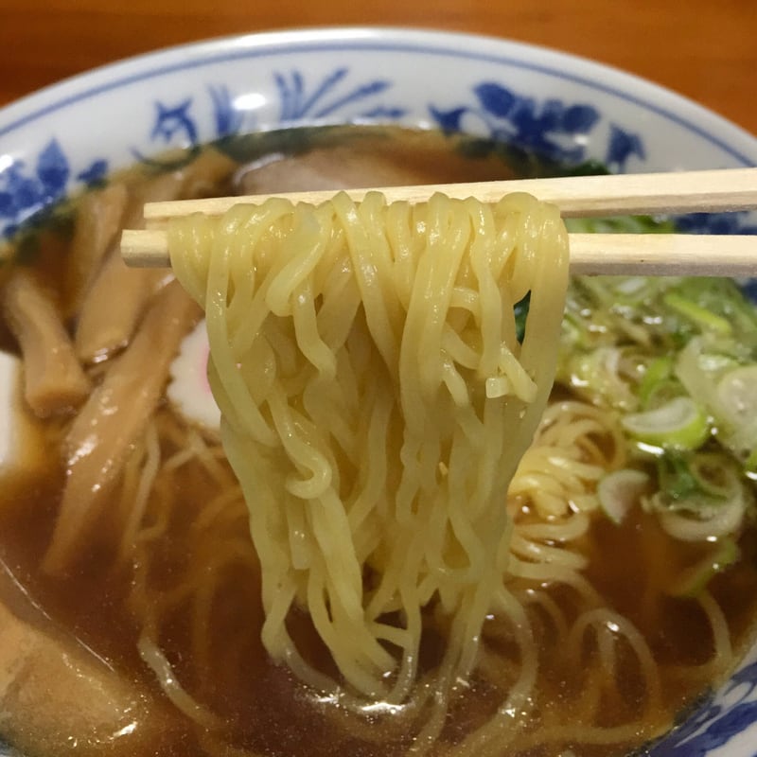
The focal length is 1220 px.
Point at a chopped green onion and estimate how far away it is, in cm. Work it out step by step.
Pixel: (670, 425)
Opposite edges: (623, 425), (708, 424)
Apparent size = sqrt((708 - 623)**2 + (425 - 424)**2) = 85 px
Physical size ~ 1.9 cm
Depth = focal length * physical size / apparent size = 1220 * 1.9 / 85 = 27.3 cm
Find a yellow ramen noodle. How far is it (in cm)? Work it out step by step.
Pixel: (377, 409)
Opposite edges: (373, 193), (384, 700)
Apparent size = sqrt((384 - 373)**2 + (700 - 193)**2) = 507 px
Physical size ~ 8.6 cm
Depth = focal length * physical size / apparent size = 1220 * 8.6 / 507 = 20.7 cm
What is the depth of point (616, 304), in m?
0.295
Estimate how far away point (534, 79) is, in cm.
32.2
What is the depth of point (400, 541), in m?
0.224
